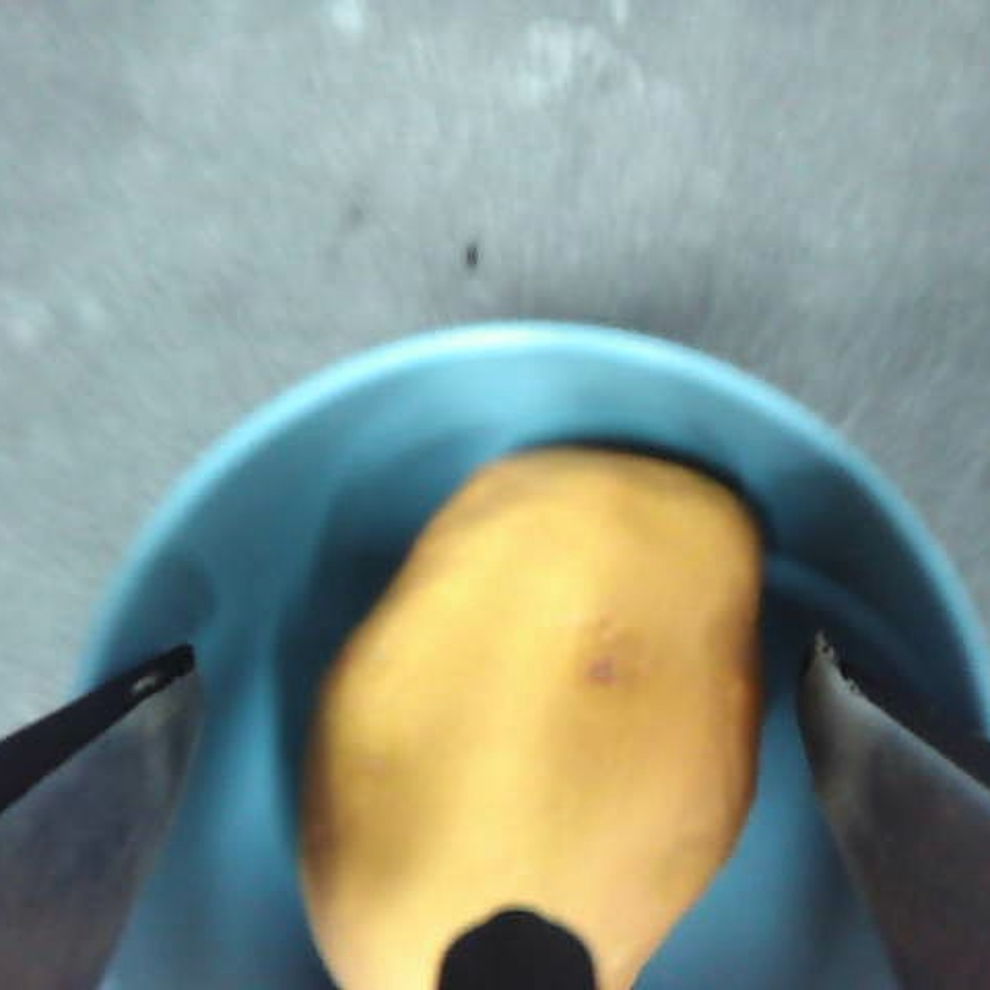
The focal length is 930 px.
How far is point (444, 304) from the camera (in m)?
0.18
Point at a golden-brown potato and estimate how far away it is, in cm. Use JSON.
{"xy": [537, 704], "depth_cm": 11.7}
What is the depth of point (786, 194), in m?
0.18
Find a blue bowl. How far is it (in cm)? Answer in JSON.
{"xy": [240, 599], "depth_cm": 14.1}
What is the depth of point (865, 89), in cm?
18.4
